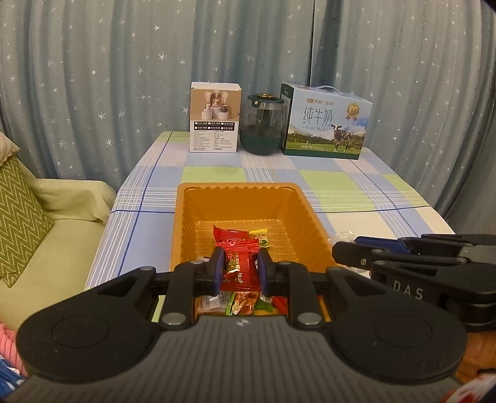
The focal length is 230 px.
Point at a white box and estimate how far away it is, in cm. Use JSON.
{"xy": [216, 102], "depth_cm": 57.3}
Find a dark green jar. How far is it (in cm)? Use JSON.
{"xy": [262, 119], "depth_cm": 61.5}
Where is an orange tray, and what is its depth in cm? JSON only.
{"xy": [278, 207], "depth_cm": 42.7}
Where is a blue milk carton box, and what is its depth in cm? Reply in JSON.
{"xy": [328, 121], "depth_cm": 63.4}
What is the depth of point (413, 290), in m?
0.090
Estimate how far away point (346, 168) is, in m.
0.655
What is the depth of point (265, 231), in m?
0.392
